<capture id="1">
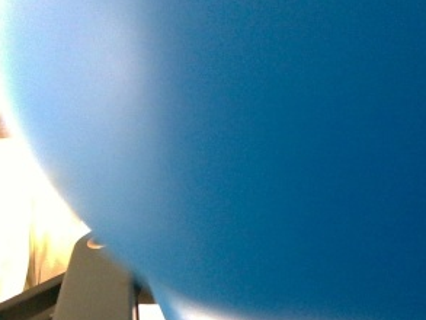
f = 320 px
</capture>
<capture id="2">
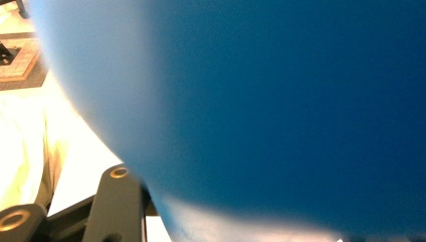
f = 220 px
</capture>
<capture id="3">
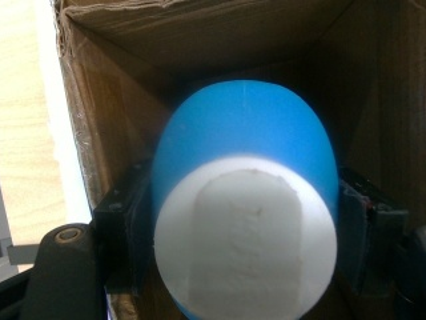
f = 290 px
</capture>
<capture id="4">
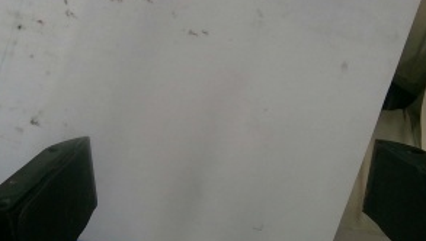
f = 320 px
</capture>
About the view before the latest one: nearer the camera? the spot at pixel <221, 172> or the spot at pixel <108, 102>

The spot at pixel <221, 172>.

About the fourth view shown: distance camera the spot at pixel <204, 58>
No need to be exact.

Roughly 25 centimetres.

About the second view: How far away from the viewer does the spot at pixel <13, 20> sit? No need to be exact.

Roughly 144 centimetres.

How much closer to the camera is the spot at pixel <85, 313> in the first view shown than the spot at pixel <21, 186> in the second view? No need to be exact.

22 centimetres.

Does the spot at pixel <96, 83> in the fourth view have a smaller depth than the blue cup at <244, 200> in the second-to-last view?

No.

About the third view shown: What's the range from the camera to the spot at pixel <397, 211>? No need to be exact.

Roughly 7 centimetres.

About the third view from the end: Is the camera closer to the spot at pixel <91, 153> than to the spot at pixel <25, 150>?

Yes.

